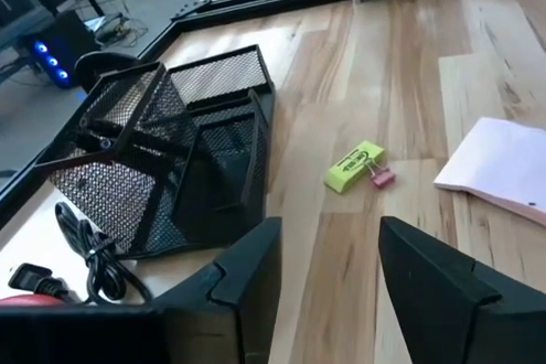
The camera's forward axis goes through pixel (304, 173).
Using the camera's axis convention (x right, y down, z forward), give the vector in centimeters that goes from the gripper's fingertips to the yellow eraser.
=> 2.2, -2.0, 15.8
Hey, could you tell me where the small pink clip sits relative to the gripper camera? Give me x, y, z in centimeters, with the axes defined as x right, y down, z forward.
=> 5.8, 0.2, 25.8
